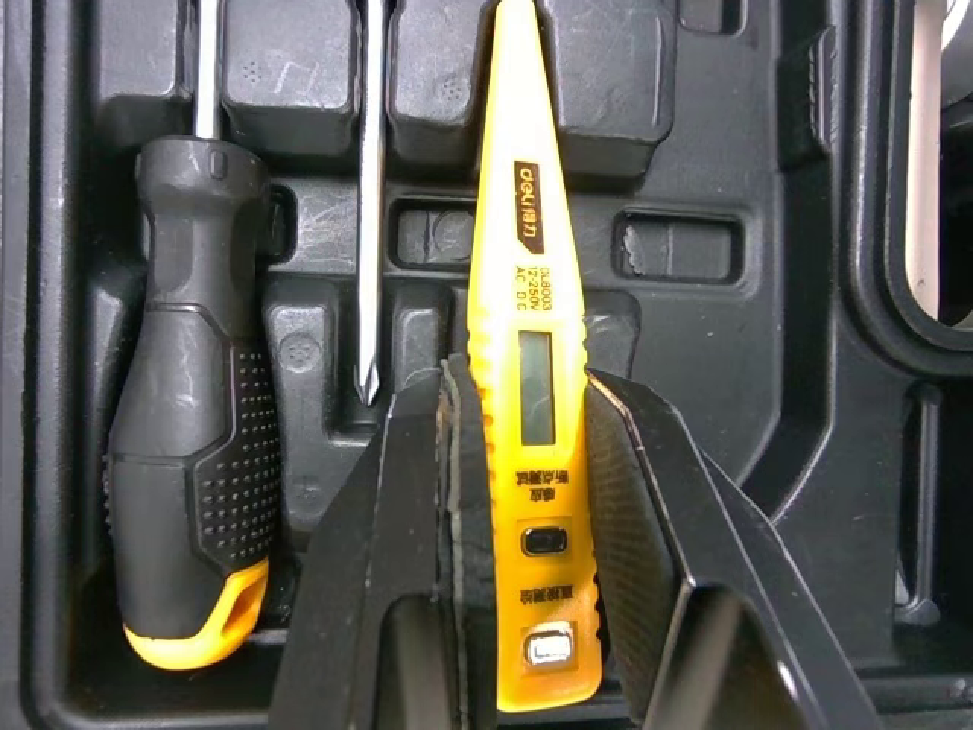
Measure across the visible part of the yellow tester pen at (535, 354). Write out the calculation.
Actual size: about 1.8 cm
Endpoints: (469, 358), (586, 352)
Apparent size = sqrt((586 - 469)^2 + (358 - 352)^2) = 117 px
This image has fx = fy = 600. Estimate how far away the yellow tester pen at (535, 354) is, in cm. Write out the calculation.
Distance = focal length * actual size / apparent size = 600 * 1.8 / 117 = 9.2 cm
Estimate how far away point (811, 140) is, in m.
0.114
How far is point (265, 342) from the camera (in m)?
0.106
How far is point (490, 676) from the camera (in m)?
0.057
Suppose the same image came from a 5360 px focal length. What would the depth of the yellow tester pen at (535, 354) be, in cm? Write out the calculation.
Distance = focal length * actual size / apparent size = 5360 * 1.8 / 117 = 82.5 cm
